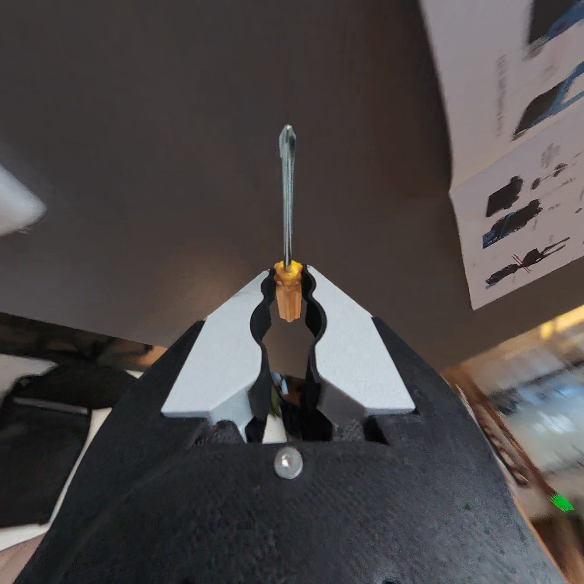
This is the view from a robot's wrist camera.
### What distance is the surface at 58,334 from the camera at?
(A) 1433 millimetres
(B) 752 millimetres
A

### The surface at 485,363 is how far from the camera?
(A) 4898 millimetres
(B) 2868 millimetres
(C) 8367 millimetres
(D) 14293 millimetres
A

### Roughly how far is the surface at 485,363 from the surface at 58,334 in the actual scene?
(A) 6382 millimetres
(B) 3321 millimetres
A

